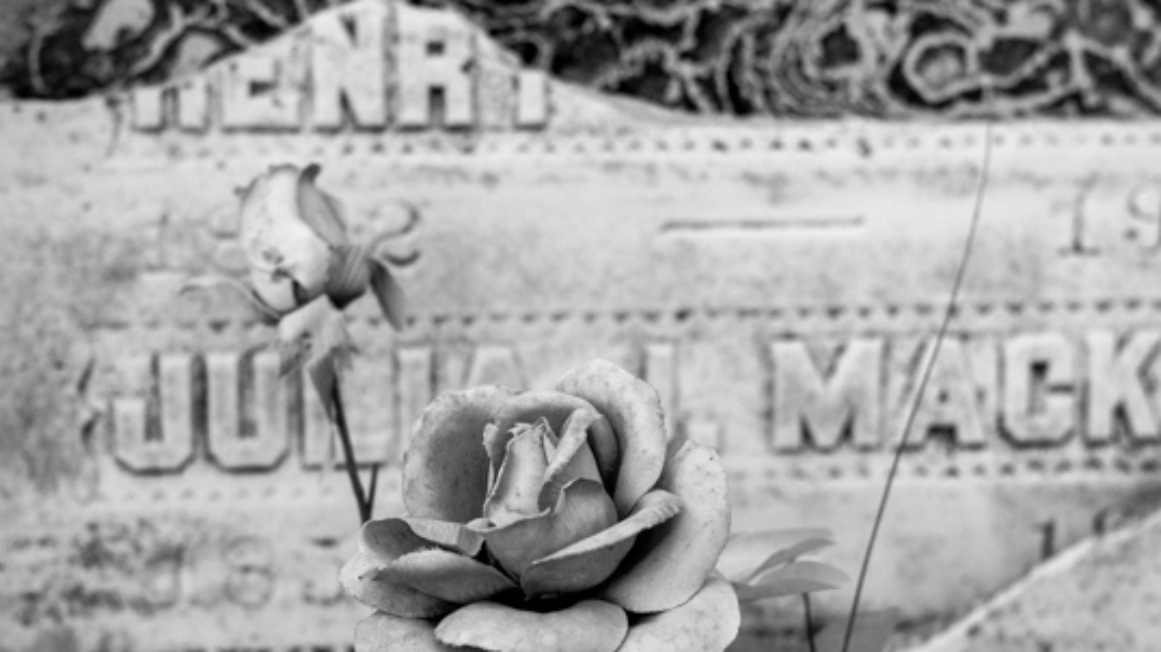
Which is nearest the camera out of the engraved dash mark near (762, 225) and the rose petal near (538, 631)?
the rose petal
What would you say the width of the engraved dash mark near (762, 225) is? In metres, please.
~0.006 metres
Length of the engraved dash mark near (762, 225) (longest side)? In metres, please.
~0.080 metres
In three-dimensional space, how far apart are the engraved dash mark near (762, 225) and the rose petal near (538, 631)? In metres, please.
~0.395 metres
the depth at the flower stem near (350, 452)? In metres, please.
~0.615 metres
